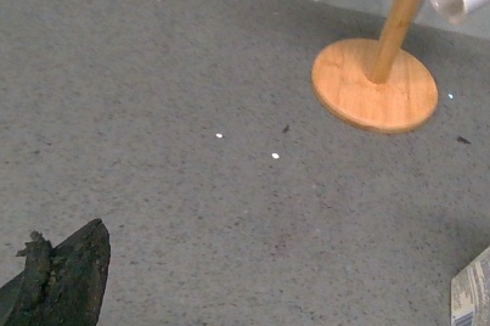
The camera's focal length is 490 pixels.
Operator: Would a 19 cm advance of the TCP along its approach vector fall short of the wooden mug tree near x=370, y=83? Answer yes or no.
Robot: Yes.
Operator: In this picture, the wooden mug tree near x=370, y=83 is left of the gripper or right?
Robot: My answer: right.
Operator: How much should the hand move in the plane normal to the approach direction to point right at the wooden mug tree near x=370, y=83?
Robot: Go 10.0 cm to the right and 11.7 cm down.
